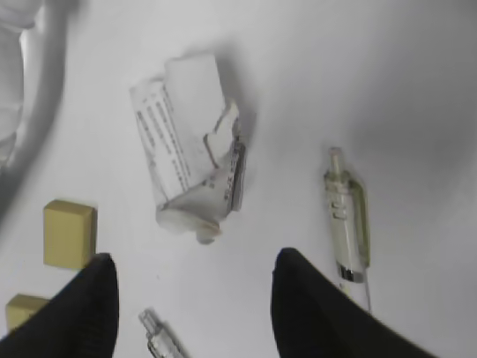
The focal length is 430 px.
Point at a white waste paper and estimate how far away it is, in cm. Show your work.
Position in the image: (187, 123)
Edges: (175, 60), (213, 239)
Span in pixels = √((213 - 175)² + (239 - 60)²) = 183 px
Physical span ≈ 7.2 cm
Distance from the camera = focal length × physical span / span in pixels = 430 × 7.2 / 183 = 16.9 cm
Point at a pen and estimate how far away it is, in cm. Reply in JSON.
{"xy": [161, 346], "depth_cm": 23.4}
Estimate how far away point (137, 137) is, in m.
0.198
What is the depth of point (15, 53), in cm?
16.9
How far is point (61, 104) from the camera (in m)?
0.198
